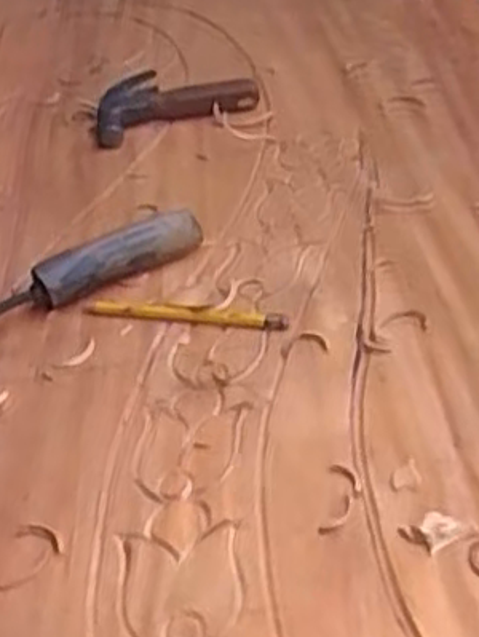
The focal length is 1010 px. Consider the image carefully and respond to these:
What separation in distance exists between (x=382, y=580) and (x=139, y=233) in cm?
33.6

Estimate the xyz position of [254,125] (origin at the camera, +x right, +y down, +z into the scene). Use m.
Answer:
(0.014, -0.173, 0.896)

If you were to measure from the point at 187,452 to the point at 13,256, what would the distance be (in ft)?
0.892

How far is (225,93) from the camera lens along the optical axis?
2.990 feet

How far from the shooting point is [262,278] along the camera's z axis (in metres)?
0.710

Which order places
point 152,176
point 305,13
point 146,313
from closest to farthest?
point 146,313 < point 152,176 < point 305,13

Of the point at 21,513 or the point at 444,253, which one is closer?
the point at 21,513

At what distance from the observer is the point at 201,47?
1073 millimetres

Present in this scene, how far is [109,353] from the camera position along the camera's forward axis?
65.7 centimetres

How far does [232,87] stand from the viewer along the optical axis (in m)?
0.910

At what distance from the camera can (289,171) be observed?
83.0 cm

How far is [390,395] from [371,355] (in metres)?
0.036

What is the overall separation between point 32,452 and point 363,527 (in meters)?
0.203

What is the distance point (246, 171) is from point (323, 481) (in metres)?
0.368

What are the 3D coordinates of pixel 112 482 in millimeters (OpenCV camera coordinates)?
(-70, 92, 567)

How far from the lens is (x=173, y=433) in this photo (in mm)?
592

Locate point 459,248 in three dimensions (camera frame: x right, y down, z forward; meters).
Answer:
(0.158, -0.051, 0.714)

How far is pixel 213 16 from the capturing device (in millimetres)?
1118

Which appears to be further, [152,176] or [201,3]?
[201,3]

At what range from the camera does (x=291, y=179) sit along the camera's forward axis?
82.2 centimetres

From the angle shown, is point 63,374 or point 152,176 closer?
point 63,374

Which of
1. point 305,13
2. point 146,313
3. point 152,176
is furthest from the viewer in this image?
point 305,13

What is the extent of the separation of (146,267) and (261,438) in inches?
7.53
